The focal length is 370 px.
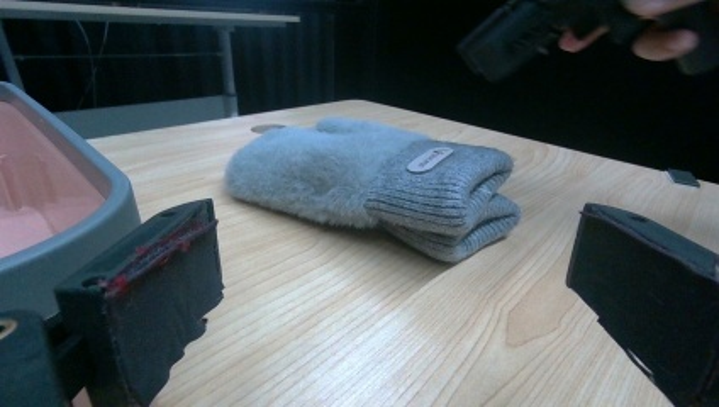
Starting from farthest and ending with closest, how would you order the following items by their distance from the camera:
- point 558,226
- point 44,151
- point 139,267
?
1. point 558,226
2. point 44,151
3. point 139,267

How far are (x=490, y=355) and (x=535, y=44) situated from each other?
0.180 meters

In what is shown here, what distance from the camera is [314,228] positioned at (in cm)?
26.6

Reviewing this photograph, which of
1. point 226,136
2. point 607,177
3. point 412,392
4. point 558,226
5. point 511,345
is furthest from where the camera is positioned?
point 226,136

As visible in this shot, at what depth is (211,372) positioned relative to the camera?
0.502 ft

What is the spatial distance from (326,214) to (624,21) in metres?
0.209

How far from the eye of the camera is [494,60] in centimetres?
22.9

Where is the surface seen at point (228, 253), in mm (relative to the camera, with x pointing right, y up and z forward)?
(-83, -31, 232)

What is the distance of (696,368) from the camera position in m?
0.062

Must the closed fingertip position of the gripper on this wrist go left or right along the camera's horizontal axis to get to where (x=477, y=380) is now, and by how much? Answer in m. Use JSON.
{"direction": "right", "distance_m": 0.040}

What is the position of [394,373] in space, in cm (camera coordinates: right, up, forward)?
(1.5, -7.3, 15.7)

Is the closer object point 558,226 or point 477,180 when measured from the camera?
point 477,180

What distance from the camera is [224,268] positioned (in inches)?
8.55

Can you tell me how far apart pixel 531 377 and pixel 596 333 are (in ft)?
0.168

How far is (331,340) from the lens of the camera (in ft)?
0.566

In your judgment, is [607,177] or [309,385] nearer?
[309,385]

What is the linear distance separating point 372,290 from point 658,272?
0.494ft

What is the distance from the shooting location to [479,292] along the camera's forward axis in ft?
0.685

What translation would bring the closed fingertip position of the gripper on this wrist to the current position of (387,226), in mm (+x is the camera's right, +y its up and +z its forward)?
(9, -8, 134)

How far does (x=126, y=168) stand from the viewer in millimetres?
350

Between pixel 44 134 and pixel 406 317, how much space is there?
0.656 ft

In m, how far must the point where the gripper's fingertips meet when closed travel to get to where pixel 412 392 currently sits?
0.079

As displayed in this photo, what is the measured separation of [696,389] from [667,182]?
1.364ft

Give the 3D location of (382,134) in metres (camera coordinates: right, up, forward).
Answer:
(0.017, 0.052, 0.279)

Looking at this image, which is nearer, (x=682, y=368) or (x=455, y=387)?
(x=682, y=368)

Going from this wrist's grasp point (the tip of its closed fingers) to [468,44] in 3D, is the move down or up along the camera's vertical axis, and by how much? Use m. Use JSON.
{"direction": "up", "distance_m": 0.116}

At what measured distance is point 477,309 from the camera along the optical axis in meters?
0.195
